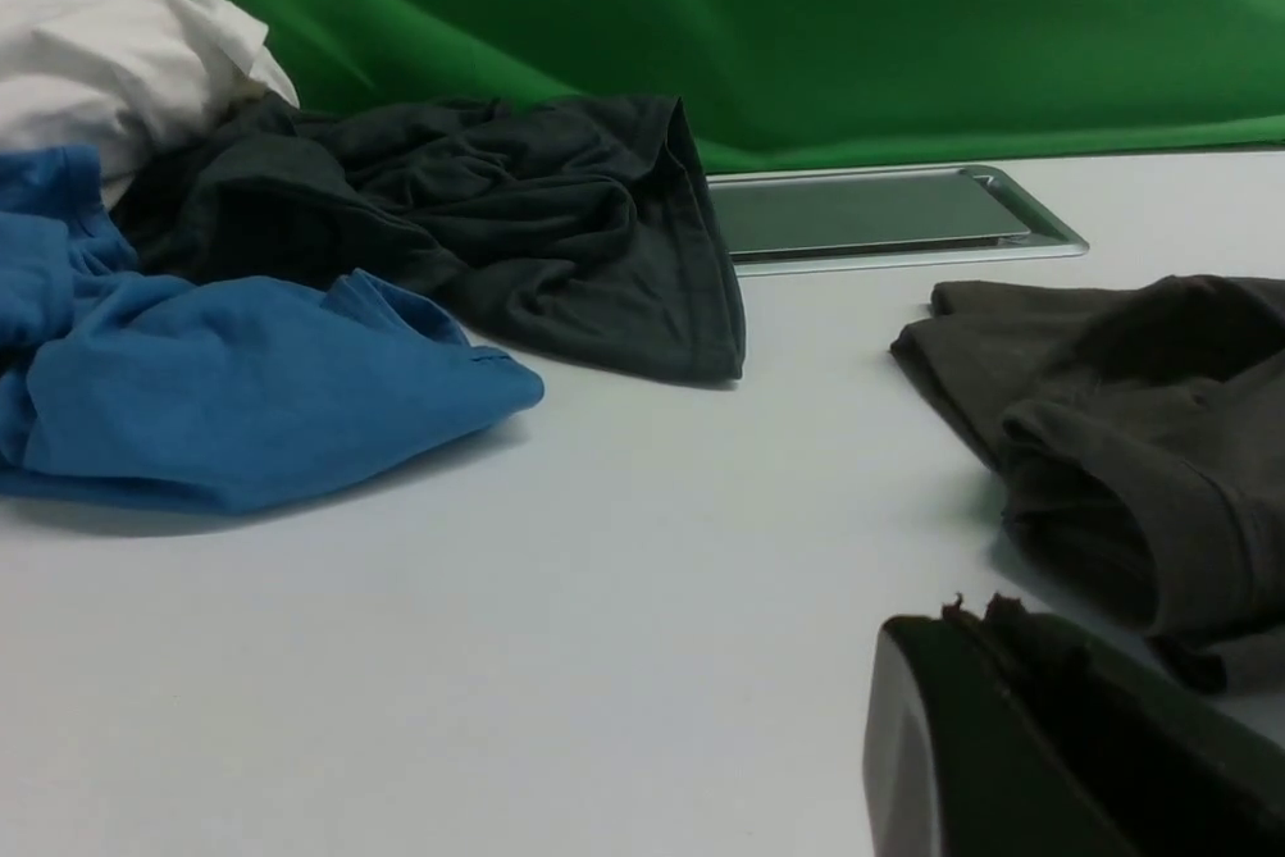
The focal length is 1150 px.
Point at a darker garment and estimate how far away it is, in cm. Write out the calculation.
Location: (525, 214)
Edges: (203, 142), (727, 252)
Size in pixels = sqrt((727 - 203)**2 + (252 - 142)**2) = 535 px
True size ~ 24.8 cm
Depth = focal length * true size / size in pixels = 1150 * 24.8 / 535 = 53.3 cm
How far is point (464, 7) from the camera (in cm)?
61.1
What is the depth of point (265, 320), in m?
0.41
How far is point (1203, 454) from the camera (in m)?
0.36
